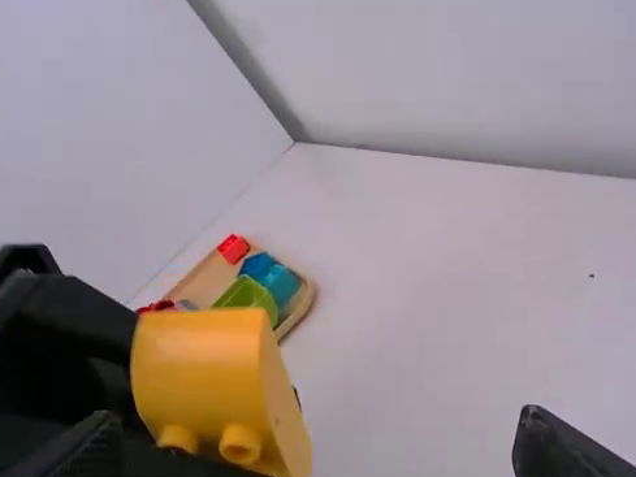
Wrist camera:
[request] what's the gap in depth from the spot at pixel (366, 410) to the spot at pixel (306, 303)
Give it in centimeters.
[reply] 13.0 centimetres.
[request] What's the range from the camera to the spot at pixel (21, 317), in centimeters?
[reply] 14.0 centimetres.
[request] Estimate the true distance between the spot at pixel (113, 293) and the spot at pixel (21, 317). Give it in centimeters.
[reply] 67.1 centimetres.
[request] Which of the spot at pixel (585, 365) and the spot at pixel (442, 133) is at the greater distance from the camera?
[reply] The spot at pixel (442, 133).
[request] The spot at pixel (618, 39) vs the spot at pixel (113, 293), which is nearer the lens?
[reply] The spot at pixel (618, 39).
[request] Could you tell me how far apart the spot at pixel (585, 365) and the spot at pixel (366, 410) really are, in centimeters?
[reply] 14.4 centimetres.
